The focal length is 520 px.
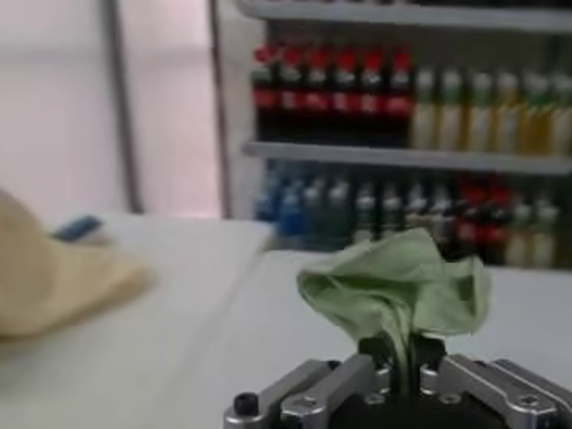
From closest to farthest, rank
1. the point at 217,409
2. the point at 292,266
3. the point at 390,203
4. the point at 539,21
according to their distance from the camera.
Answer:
1. the point at 217,409
2. the point at 292,266
3. the point at 539,21
4. the point at 390,203

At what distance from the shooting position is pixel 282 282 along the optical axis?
1.910 feet

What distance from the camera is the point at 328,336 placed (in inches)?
19.22

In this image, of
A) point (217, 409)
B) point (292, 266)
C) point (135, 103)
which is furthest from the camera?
point (135, 103)

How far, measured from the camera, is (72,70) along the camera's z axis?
2207mm

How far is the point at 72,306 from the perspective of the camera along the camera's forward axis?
20.46 inches

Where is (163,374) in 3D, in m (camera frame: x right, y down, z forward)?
(-0.099, 0.133, 0.452)

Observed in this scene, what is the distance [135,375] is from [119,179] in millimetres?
1987

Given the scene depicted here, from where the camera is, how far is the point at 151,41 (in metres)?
2.219

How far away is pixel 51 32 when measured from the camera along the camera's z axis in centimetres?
216.7

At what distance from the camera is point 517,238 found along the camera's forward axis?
139.4cm

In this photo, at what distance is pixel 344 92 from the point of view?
1382 millimetres

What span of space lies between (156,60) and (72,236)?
174.1 cm

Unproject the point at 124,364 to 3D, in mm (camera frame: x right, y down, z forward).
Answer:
(-134, 127, 466)

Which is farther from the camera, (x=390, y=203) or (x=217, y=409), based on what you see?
(x=390, y=203)

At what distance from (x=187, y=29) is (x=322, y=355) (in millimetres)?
1907

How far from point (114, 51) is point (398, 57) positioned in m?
1.228

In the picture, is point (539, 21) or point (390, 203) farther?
point (390, 203)

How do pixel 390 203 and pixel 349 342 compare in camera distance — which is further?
pixel 390 203

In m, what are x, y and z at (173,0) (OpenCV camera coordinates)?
(-0.429, -0.836, 2.145)

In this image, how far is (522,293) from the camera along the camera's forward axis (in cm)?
53.6

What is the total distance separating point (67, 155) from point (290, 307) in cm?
205.2

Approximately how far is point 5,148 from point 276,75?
58.67 inches
